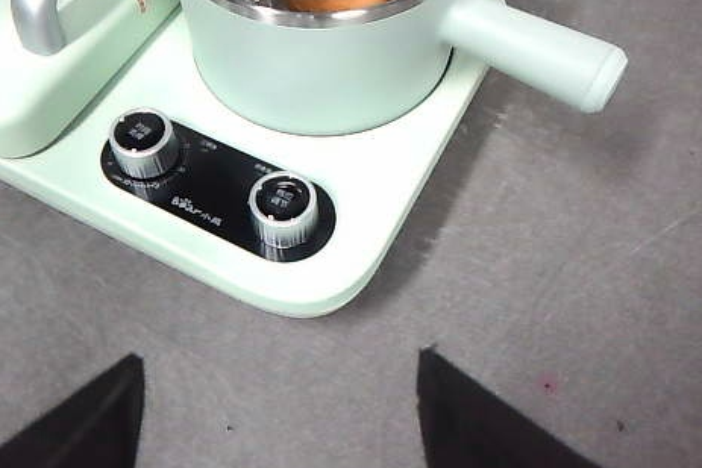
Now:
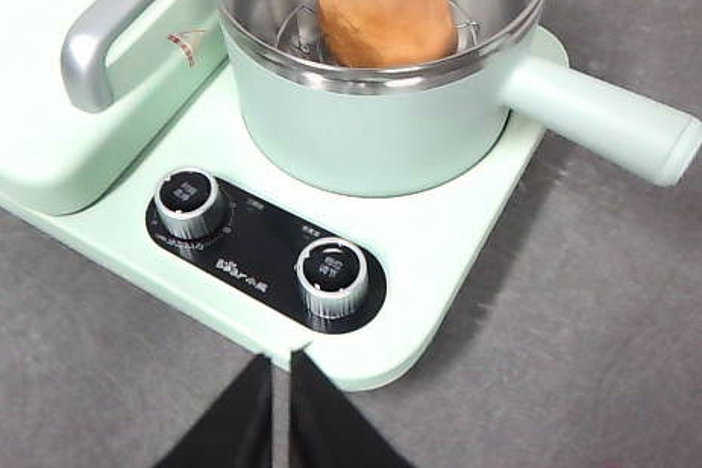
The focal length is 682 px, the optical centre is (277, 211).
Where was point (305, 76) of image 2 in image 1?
[256, 10]
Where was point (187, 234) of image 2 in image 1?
[142, 173]
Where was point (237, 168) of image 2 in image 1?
[190, 111]
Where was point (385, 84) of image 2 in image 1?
[332, 16]
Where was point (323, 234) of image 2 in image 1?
[274, 170]
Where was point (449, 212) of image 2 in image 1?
[395, 148]
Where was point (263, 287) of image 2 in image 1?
[217, 221]
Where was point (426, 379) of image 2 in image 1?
[375, 308]
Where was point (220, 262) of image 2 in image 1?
[175, 199]
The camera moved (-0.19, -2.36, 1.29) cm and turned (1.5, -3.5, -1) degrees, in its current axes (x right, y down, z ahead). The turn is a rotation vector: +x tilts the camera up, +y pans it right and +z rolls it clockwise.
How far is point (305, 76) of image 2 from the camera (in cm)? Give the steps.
Match in image 1: (256, 10)
Lens distortion: small
With the camera's turn undone = (256, 10) rotated by (-1.5, 3.5, 1) degrees = (301, 29)
Parallax in y = 29 - 76 = -47 px
Pixels from centre = 29 - 211 = -182 px
Depth = (focal length * move down - pixels from centre * move ahead) / parallax = (682 * (-2.36) - (-182) * 1.29) / (-47) = (-1609.52 - (-234.78)) / (-47) = -1374.74 / (-47) = 29.2 cm
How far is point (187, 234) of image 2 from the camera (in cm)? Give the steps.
Match in image 1: (142, 173)
Lens distortion: small
With the camera's turn undone = (142, 173) rotated by (-1.5, 3.5, 1) degrees = (185, 189)
Parallax in y = 189 - 234 = -45 px
Pixels from centre = 189 - 211 = -22 px
Depth = (focal length * move down - pixels from centre * move ahead) / parallax = (682 * (-2.36) - (-22) * 1.29) / (-45) = (-1609.52 - (-28.38)) / (-45) = -1581.14 / (-45) = 35.1 cm
